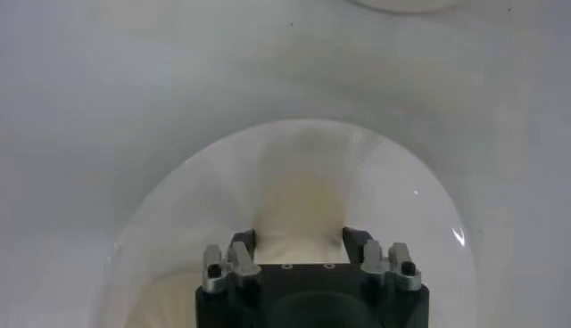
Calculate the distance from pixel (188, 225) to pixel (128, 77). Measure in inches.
4.7in.
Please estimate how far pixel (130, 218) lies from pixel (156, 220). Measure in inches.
0.8in.
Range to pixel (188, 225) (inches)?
8.7in.
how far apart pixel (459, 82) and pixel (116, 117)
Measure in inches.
11.9in.
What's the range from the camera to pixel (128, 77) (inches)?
8.6in.
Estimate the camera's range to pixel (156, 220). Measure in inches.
8.4in.
